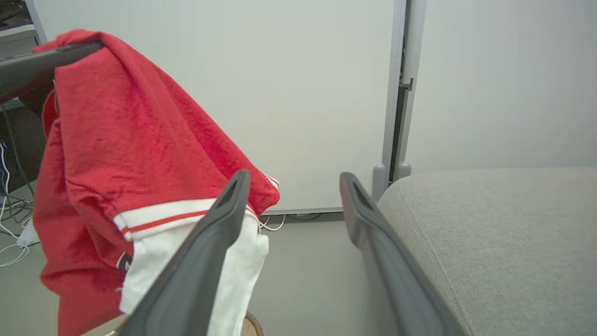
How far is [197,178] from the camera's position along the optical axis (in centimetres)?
17.9

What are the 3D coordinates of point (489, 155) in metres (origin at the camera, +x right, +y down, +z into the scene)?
(0.630, -0.037, 0.724)

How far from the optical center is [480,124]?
681 millimetres

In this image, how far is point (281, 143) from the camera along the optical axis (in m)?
0.73

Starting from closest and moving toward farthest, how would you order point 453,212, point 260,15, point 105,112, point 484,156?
point 105,112 → point 453,212 → point 260,15 → point 484,156

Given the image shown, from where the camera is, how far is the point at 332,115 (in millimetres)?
685

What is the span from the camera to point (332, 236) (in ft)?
2.69

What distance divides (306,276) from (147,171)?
0.63 metres

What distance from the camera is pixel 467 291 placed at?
240 millimetres

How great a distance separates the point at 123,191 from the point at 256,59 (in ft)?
1.87

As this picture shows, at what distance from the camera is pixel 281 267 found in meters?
0.72

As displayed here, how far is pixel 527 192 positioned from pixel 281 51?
1.968 feet

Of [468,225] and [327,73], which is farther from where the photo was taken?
[327,73]

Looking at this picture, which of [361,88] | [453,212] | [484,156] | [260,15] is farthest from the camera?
[484,156]

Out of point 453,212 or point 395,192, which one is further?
point 395,192

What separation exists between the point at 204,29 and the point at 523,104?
936mm

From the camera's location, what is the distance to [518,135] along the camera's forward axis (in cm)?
68.9

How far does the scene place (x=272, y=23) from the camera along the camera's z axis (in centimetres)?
58.4

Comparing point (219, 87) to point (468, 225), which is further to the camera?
point (219, 87)

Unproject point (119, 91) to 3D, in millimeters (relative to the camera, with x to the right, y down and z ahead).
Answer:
(-121, -52, 153)

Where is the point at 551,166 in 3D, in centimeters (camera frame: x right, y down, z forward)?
(86.6, 0.0, 72.7)

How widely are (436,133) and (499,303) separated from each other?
586mm

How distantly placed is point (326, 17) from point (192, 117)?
20.82 inches
